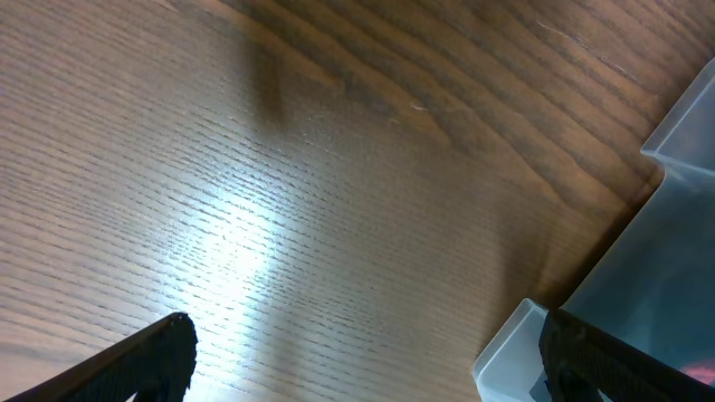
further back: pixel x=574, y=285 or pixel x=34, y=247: pixel x=574, y=285
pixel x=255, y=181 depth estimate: 17 cm
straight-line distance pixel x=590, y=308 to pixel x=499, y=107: 14 cm
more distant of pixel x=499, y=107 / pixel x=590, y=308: pixel x=590, y=308
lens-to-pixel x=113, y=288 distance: 18 cm
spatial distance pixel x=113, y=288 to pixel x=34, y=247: 4 cm
